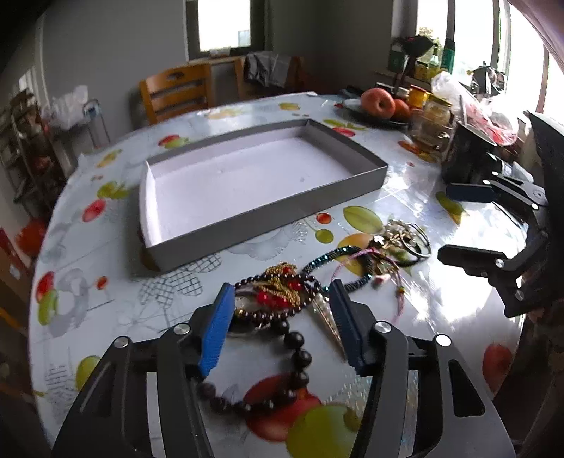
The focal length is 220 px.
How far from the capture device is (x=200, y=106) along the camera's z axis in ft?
3.463

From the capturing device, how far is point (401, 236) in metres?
0.207

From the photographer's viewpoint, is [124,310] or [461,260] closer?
[461,260]

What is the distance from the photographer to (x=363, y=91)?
1.931 feet

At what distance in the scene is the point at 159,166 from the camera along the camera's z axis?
0.279 metres

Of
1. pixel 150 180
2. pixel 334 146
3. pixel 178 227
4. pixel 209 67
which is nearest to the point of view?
pixel 178 227

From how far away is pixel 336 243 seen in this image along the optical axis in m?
0.209

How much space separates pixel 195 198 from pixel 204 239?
0.323 ft

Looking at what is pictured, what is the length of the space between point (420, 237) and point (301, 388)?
0.658 feet

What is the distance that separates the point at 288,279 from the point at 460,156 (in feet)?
1.113

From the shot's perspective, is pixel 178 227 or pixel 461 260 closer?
pixel 461 260

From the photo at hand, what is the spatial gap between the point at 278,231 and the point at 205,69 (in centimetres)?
121.4

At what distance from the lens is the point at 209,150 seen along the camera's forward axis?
1.009 ft

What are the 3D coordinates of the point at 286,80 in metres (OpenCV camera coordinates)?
(0.026, -0.891, 1.043)

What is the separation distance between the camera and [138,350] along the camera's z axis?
62mm

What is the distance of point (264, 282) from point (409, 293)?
13.2 centimetres

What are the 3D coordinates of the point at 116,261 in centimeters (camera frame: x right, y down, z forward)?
(-18.2, 3.2, 18.7)

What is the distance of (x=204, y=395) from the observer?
106mm

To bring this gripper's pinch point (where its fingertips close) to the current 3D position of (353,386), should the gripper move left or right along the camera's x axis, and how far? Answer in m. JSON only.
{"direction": "right", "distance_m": 0.051}

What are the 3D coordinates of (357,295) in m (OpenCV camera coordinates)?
(0.064, 0.053, 0.171)

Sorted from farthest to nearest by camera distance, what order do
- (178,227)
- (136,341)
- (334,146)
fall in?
1. (334,146)
2. (178,227)
3. (136,341)

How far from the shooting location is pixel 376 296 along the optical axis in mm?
170

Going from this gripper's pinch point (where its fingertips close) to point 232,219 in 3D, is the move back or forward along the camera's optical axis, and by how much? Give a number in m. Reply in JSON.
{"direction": "forward", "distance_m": 0.048}

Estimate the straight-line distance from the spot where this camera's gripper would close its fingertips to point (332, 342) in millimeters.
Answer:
62

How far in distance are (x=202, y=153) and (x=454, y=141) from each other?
416 mm

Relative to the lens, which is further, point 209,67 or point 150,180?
point 209,67

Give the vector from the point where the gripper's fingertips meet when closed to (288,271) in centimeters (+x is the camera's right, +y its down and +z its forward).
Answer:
(0.5, -0.3, 4.7)
